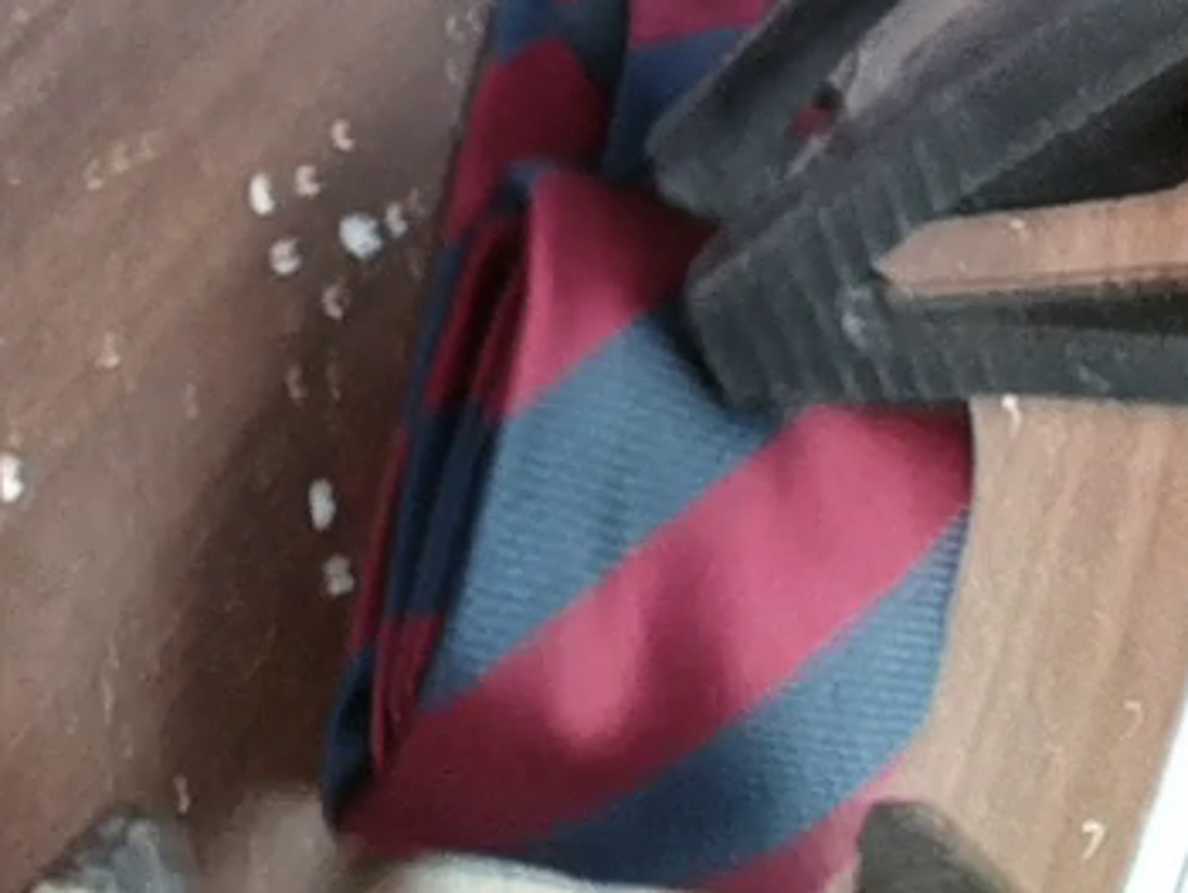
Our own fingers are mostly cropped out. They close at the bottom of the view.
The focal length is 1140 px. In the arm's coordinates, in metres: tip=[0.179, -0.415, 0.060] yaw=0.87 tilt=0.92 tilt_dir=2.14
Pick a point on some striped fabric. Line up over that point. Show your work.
Striped fabric: pixel (650, 636)
Going straight down, the gripper lands at: (463, 853)
Gap right in the picture ≈ 0.013 m
Gap up in the picture ≈ 0.022 m
Picture right, in the arm's axes = (cos(yaw), sin(yaw)) = (cos(0.87), sin(0.87)) = (0.645, 0.764)
Picture up, in the arm's axes = (-sin(yaw), cos(yaw)) = (-0.764, 0.645)
Move = gap right × picture right + gap up × picture up = 0.013 × (0.645, 0.764) + 0.022 × (-0.764, 0.645) = (-0.008, 0.024) m
New position = tip + move = (0.179, -0.415) + (-0.008, 0.024) = (0.171, -0.391) m
Length of the move = √((-0.008)² + 0.024²) = 0.025 m
Lined up before moving (within 0.02 m)? 0.025 ≥ 0.02, so no
